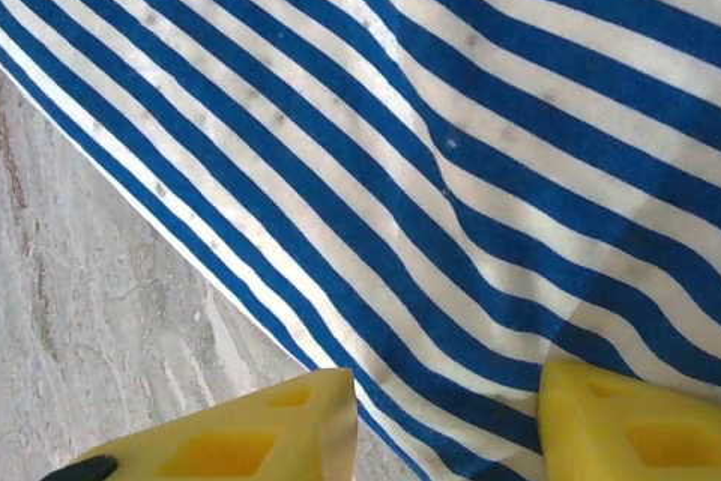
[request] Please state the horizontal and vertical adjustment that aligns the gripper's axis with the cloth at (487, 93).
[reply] You'd move 0.6 cm to the right and 4.3 cm up.
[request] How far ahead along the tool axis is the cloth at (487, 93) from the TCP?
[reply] Still 2.0 cm.
